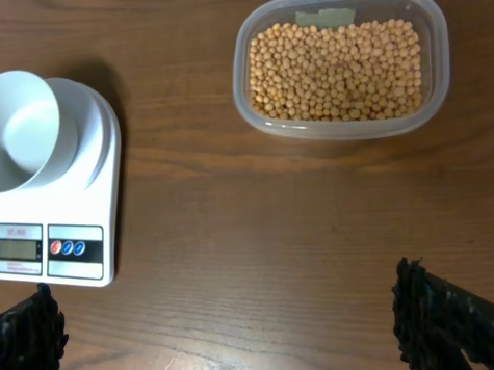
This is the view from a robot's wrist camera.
**how far forward must the claw go to be level with the display
a: 33.4 cm b: 70.1 cm c: 48.4 cm d: 23.0 cm**
d

**Looking at the image, is the display situated on the gripper's left or right?
a: right b: left**
b

**Quick one: lateral offset from the jaws to the scale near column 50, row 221?
a: 17.7 cm left b: 17.7 cm right**
a

